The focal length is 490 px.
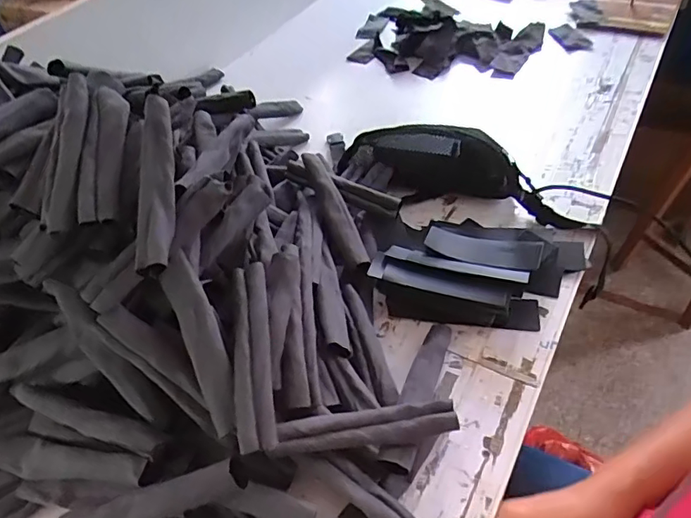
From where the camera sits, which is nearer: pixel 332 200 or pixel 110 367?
pixel 110 367

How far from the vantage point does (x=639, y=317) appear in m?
1.52

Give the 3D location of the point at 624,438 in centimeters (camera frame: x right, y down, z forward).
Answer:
(70.2, 45.3, 124.6)

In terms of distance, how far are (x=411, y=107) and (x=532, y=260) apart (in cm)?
65.1

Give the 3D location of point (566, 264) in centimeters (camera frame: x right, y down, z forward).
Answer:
(29.5, 0.7, 66.1)

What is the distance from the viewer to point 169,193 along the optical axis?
1.563 ft

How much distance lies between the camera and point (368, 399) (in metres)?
0.54

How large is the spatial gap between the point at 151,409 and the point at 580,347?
4.205 feet

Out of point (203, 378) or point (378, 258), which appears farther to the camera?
point (378, 258)

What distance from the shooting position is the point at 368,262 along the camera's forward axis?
0.64 meters

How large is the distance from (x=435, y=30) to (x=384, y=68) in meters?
0.15

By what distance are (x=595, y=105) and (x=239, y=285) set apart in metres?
0.80

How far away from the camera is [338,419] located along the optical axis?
491mm

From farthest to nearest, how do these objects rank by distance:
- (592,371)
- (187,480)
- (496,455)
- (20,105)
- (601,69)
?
(592,371)
(601,69)
(20,105)
(496,455)
(187,480)

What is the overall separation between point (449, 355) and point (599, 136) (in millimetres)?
543

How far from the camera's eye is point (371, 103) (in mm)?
1247

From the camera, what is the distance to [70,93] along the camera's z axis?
0.52 m

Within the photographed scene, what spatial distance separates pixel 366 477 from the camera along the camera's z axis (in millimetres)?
479

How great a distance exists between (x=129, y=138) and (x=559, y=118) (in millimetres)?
930

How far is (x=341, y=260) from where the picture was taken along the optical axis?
25.32 inches

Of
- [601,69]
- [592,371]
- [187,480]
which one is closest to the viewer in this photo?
[187,480]

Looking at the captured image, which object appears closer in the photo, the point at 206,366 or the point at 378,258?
the point at 206,366

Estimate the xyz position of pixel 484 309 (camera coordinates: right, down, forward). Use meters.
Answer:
(0.170, 0.061, 0.603)
